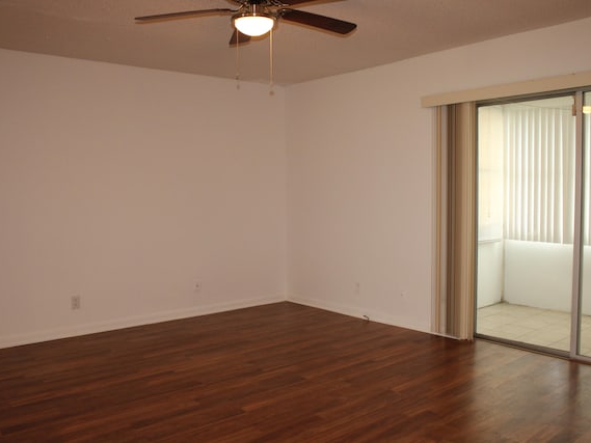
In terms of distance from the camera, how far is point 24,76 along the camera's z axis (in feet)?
15.7

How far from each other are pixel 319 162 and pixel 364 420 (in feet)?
11.7

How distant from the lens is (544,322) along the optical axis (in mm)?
4441

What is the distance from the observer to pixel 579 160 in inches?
162

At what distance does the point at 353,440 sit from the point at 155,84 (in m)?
4.11

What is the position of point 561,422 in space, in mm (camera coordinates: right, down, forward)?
(1580, 1197, 3100)

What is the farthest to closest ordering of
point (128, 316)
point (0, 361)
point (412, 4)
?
point (128, 316)
point (0, 361)
point (412, 4)

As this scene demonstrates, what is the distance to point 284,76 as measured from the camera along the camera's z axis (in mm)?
5892

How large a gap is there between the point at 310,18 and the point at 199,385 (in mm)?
2577

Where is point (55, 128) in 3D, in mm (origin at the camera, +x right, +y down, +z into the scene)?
(-2227, -869, 4971)

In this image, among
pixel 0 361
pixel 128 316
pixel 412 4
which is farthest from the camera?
pixel 128 316

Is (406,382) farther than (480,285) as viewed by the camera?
No

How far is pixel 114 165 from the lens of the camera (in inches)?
209

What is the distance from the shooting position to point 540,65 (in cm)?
419

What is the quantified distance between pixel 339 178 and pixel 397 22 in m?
2.28

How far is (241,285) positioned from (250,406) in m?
2.90

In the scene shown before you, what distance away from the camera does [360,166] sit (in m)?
5.69

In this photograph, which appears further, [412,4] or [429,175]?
[429,175]

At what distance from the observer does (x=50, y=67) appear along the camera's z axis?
492 centimetres

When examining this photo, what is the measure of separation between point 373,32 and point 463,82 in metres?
1.05

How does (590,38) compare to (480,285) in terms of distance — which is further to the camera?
(480,285)

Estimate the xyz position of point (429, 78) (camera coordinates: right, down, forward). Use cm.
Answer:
(126, -135, 496)

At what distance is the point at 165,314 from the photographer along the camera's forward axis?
5664mm
